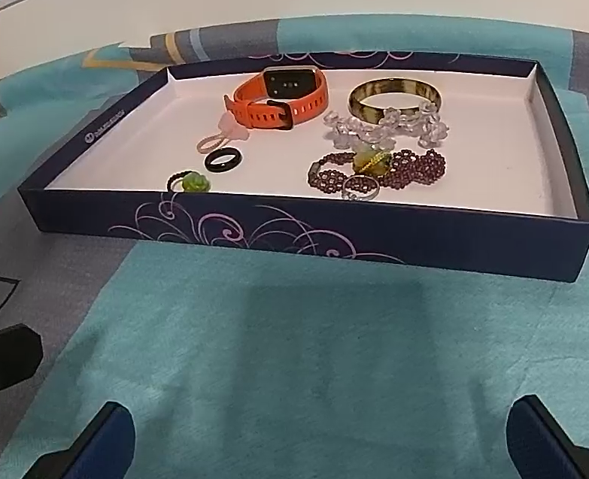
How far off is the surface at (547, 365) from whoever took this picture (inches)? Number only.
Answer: 5.4
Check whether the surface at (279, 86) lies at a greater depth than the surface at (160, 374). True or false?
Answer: True.
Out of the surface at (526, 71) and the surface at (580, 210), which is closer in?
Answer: surface at (580, 210)
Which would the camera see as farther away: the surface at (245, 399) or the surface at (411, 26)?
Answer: surface at (411, 26)
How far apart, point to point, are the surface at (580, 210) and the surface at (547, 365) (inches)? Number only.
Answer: 2.7
